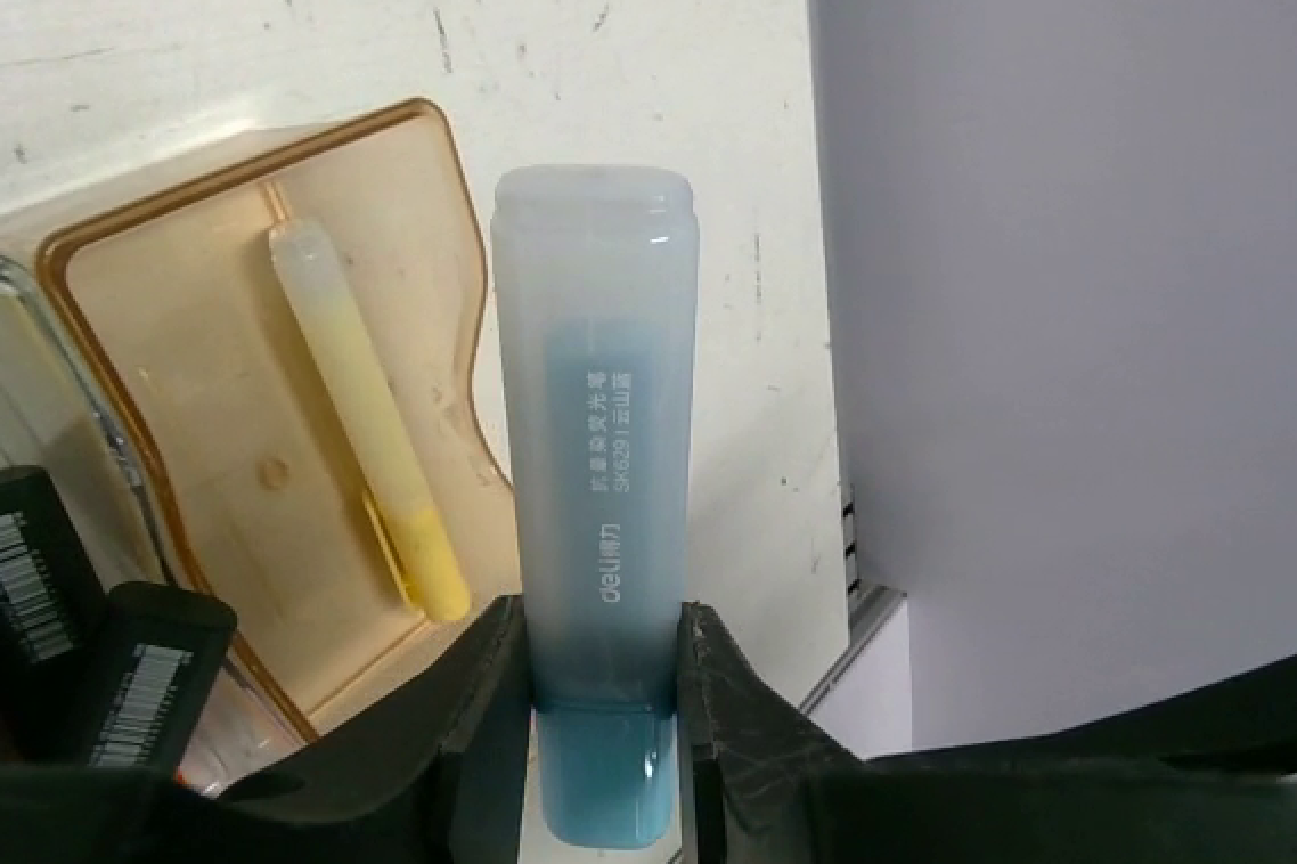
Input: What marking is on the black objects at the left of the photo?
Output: They have barcodes printed in white and black.
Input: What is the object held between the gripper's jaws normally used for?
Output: It is normally used for highlighting text on paper.
Input: Test: the light-blue stick located at (593, 375) width greater than 11 mm? Return a boolean.
Output: True
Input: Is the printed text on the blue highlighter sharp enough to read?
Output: Yes, it is readable.
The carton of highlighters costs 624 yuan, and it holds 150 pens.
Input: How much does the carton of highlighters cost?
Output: The carton of highlighters costs 624 yuan.
